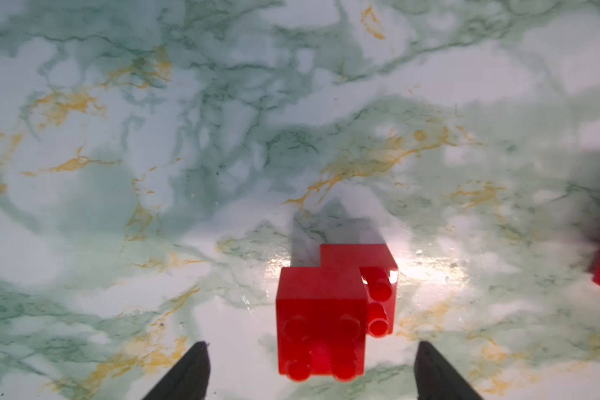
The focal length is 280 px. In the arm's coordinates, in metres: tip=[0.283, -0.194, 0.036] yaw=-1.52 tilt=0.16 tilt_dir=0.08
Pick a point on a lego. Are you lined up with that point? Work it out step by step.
Lego: at (370, 257)
Spot straight below the gripper: (306, 357)
Offset right in the picture ≈ 0.025 m
Offset up in the picture ≈ 0.023 m
Picture right, in the arm's axes = (cos(yaw), sin(yaw)) = (cos(-1.52), sin(-1.52)) = (0.051, -0.999)
Picture up, in the arm's axes = (-sin(yaw), cos(yaw)) = (0.999, 0.051)
Move = offset right × picture right + offset up × picture up = 0.025 × (0.051, -0.999) + 0.023 × (0.999, 0.051) = (0.024, -0.024) m
Target = tip + move = (0.283, -0.194) + (0.024, -0.024) = (0.307, -0.218) m
Length of the move = √(0.024² + (-0.024)²) = 0.034 m
Lined up (within 0.02 m)? 0.034 ≥ 0.02, so no
